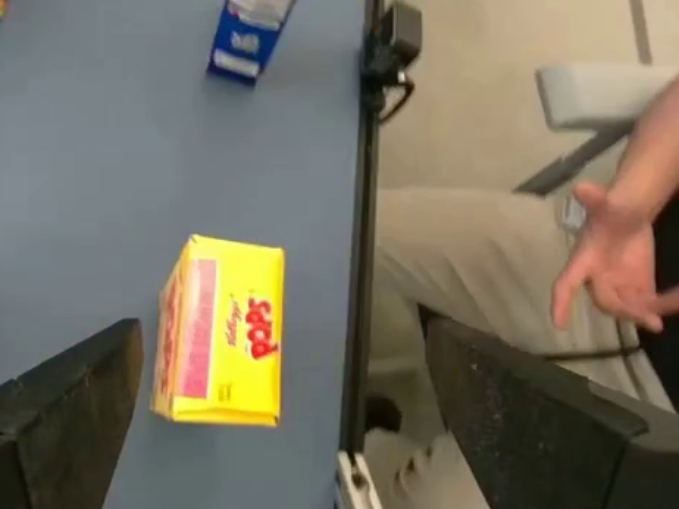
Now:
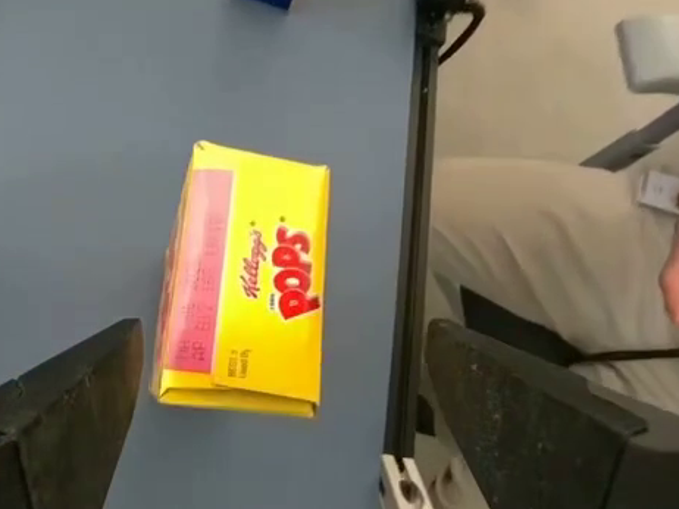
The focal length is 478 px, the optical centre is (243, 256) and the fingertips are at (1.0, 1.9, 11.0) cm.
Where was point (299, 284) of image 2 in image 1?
[264, 335]
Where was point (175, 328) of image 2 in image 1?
[181, 369]
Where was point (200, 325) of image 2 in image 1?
[199, 368]
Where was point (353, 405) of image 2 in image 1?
[312, 412]
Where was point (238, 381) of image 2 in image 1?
[225, 404]
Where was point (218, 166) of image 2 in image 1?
[206, 257]
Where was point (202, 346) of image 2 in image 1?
[201, 382]
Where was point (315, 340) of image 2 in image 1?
[275, 373]
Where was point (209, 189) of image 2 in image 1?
[200, 274]
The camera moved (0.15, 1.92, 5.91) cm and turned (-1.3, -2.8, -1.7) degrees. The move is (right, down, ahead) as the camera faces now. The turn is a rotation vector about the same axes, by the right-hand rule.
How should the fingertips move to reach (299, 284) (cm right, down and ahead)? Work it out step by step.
In image 1: (264, 335)
Lens distortion: small
With the camera's turn undone = (264, 335) rotated by (1.3, 2.8, 1.7) degrees = (285, 325)
Disparity in y = 325 - 284 = 41 px
Pixels from centre = 325 - 256 = 69 px
Depth = (focal length × move down - pixels from centre × move ahead) / disparity = (478 × 1.92 - 69 × 5.91) / 41 = (917.76 - 407.79) / 41 = 509.97 / 41 = 12.4 cm
Right of the camera = (x - centre x) × depth / focal length = (299 - 243) × 12.4 / 478 = 1.5 cm
Down from the camera = (y - centre y) × depth / focal length = (284 - 256) × 12.4 / 478 = 0.7 cm
Offset = (right, down, depth) - fingertips = (1.5, 0.7, 12.4) - (1.0, 1.9, 11.0) = (0.5, -1.2, 1.4) cm
Between the fingers? no
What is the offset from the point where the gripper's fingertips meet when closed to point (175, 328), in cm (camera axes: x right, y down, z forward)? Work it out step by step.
In image 1: (181, 369)
Lens distortion: small
With the camera's turn undone = (181, 369) rotated by (1.3, 2.8, 1.7) degrees = (202, 356)
Disparity in y = 356 - 328 = 28 px
Pixels from centre = 356 - 256 = 100 px
Depth = (focal length × move down - pixels from centre × move ahead) / disparity = (478 × 1.92 - 100 × 5.91) / 28 = (917.76 - 591) / 28 = 326.76 / 28 = 11.7 cm
Right of the camera = (x - centre x) × depth / focal length = (175 - 243) × 11.7 / 478 = -1.7 cm
Down from the camera = (y - centre y) × depth / focal length = (328 - 256) × 11.7 / 478 = 1.8 cm
Offset = (right, down, depth) - fingertips = (-1.7, 1.8, 11.7) - (1.0, 1.9, 11.0) = (-2.7, -0.1, 0.7) cm
Between the fingers? maybe
